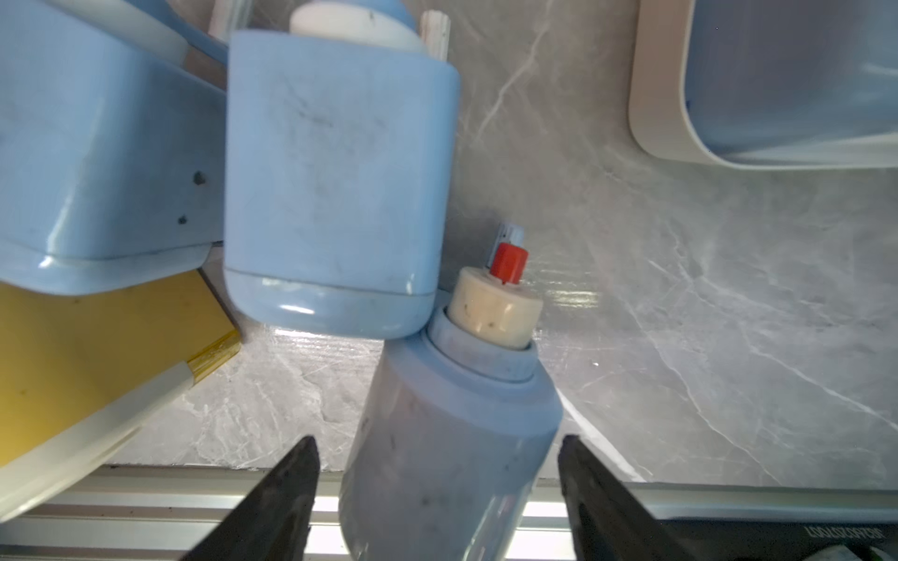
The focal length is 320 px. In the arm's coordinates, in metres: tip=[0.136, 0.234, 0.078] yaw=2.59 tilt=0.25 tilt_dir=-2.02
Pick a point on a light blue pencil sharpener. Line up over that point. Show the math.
Light blue pencil sharpener: at (344, 104)
Spot straight below the gripper: (441, 453)
Error right in the image: about -0.020 m
Error up in the image: about 0.088 m
Image right, in the arm's axes = (cos(yaw), sin(yaw)) = (cos(2.59), sin(2.59)) = (-0.852, 0.524)
Image up, in the arm's axes = (-sin(yaw), cos(yaw)) = (-0.524, -0.852)
Move = error right * image right + error up * image up = -0.020 * (-0.852, 0.524) + 0.088 * (-0.524, -0.852) = (-0.029, -0.085) m
Target = tip + move = (0.136, 0.234) + (-0.029, -0.085) = (0.107, 0.149) m
Distance to move = sqrt((-0.029)^2 + (-0.085)^2) = 0.090 m
Already lined up (within 0.02 m)? 0.090 >= 0.02, so no
